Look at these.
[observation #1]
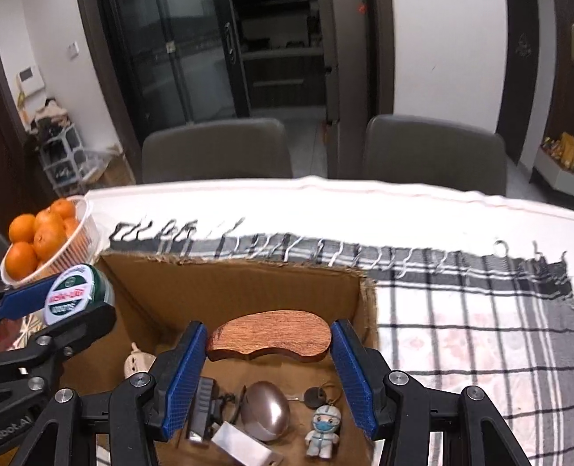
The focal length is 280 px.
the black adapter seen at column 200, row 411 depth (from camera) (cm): 21.2
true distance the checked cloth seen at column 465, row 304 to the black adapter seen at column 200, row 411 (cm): 34.6
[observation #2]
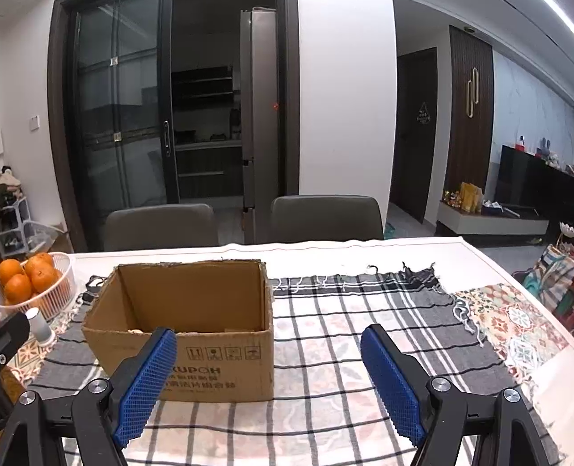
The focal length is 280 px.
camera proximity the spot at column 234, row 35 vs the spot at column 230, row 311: spot at column 230, row 311
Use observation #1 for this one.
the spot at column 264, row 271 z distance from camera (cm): 19.0
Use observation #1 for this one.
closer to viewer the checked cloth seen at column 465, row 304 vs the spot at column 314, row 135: checked cloth seen at column 465, row 304
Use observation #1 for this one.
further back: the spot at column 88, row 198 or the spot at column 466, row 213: spot at column 88, row 198
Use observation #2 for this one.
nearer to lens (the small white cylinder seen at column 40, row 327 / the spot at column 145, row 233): small white cylinder seen at column 40, row 327
